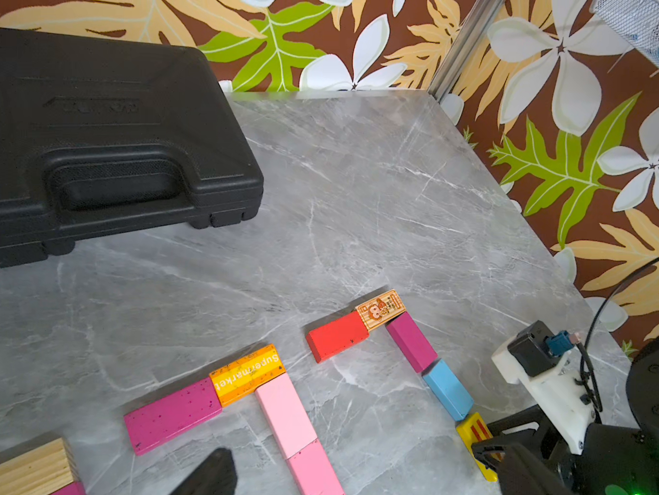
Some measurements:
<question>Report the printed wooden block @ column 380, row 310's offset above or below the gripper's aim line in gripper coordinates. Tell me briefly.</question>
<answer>The gripper should go 4.0 inches down.</answer>
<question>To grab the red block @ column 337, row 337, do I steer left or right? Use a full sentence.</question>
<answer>In the photo, the red block @ column 337, row 337 is found to the left of the gripper.</answer>
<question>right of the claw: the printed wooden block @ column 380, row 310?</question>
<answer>yes</answer>
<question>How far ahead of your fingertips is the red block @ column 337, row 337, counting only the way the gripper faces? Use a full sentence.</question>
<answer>Looking down the gripper's axis, the fingertips are behind the red block @ column 337, row 337 by 8.2 inches.</answer>
